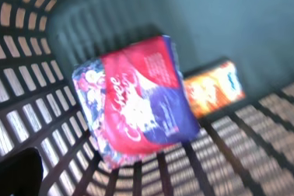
| L/R of the red-and-purple pouch at x=134, y=104 w.r.t. gripper | left |
| remaining end effector advance to the orange pack at x=214, y=89 (centimetres) | 22 |
| side shift to align with the orange pack at x=214, y=89 (centimetres) | 6 right |
